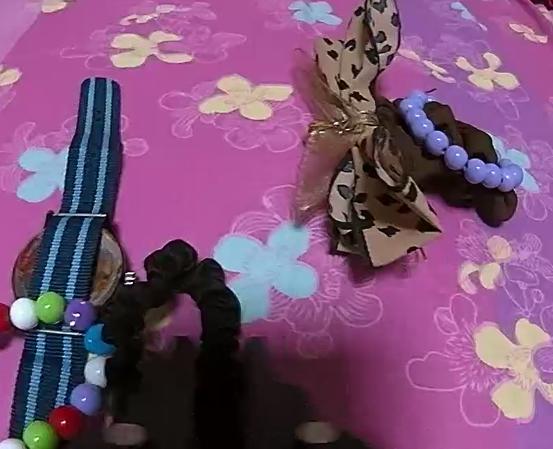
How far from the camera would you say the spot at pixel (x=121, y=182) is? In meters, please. 0.162 m
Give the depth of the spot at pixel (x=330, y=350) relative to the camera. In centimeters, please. 13.4 cm
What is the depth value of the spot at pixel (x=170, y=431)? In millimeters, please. 76 mm
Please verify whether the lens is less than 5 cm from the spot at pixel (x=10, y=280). no
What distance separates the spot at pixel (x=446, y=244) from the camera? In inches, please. 6.5 in
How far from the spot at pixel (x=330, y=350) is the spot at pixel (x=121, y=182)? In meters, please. 0.102 m
